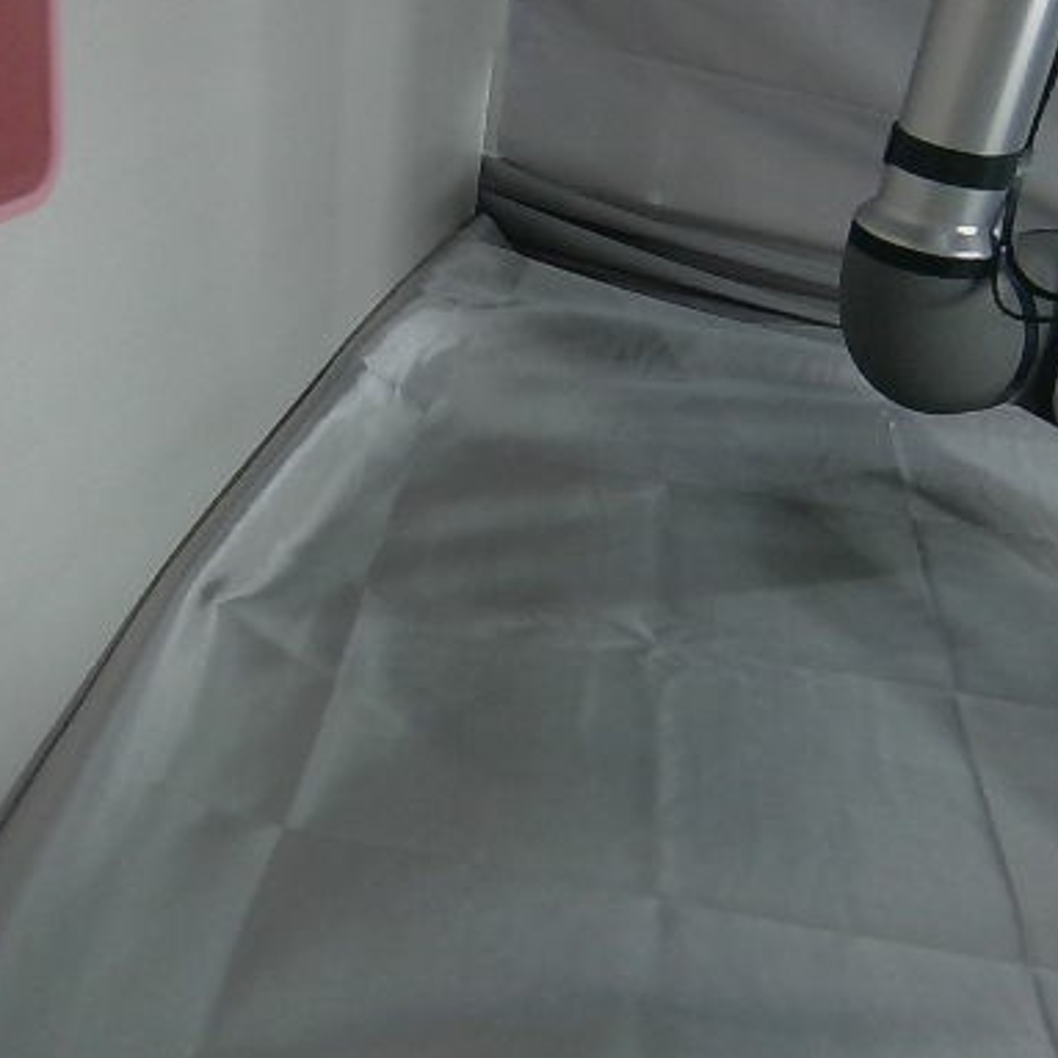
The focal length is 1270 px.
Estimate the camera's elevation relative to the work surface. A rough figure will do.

267 mm

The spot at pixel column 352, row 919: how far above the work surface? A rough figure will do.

164 mm

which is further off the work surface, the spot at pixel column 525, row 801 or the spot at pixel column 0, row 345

the spot at pixel column 525, row 801

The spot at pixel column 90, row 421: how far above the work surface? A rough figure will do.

0 mm

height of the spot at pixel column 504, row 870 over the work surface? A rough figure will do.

223 mm

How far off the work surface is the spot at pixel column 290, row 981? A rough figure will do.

149 mm

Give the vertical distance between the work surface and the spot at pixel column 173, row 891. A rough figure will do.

84 mm

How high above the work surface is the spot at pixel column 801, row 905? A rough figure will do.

363 mm

